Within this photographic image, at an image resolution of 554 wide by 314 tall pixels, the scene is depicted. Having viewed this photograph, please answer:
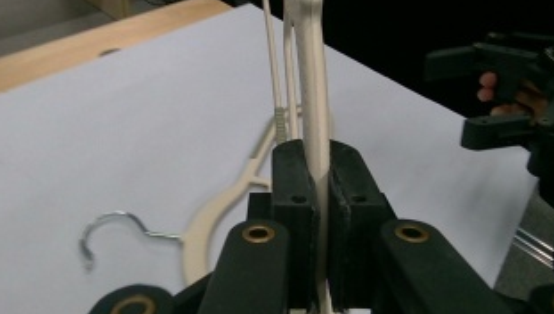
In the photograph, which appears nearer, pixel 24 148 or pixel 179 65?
pixel 24 148

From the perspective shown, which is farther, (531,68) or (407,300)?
(531,68)

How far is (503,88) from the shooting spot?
0.314m

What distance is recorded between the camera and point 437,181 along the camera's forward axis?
1.379 feet

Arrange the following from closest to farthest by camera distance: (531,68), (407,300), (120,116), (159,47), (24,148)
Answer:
(407,300) < (531,68) < (24,148) < (120,116) < (159,47)

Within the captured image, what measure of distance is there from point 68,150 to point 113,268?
0.459 ft

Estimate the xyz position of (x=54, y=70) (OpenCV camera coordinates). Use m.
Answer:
(-0.281, -0.109, 0.479)

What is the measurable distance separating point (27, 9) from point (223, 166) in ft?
5.616

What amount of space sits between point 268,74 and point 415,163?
0.718 feet

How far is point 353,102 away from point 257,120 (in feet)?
0.443

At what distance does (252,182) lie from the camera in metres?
0.376

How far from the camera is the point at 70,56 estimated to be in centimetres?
50.5

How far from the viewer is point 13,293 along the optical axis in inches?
10.78

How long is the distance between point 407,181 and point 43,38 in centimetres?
158.0

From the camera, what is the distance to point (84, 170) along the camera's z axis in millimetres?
358

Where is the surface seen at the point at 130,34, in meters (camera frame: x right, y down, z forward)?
(-0.216, -0.181, 0.563)

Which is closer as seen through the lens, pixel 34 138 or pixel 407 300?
pixel 407 300

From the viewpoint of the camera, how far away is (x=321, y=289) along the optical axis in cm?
9.1

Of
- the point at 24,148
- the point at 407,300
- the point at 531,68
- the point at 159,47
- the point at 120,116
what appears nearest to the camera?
the point at 407,300

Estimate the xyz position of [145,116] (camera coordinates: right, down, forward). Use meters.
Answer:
(-0.145, -0.044, 0.421)

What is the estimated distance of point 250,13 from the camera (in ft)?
2.058

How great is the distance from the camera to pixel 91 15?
165.1cm

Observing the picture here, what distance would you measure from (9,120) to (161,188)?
17.9 cm
